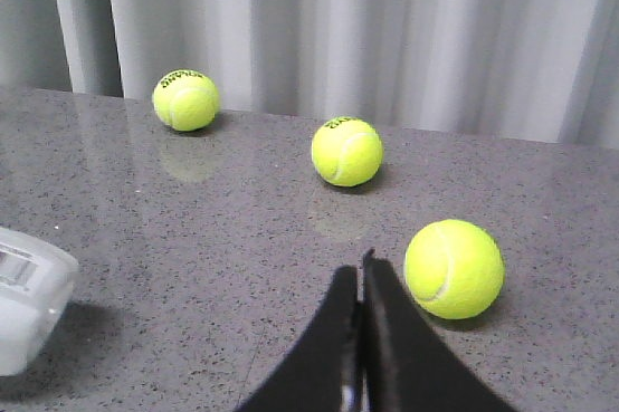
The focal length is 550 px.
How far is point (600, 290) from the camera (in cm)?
42.2
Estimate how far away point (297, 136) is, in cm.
62.3
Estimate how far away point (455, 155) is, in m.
0.608
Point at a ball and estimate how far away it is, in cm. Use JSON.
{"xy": [453, 258], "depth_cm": 35.5}
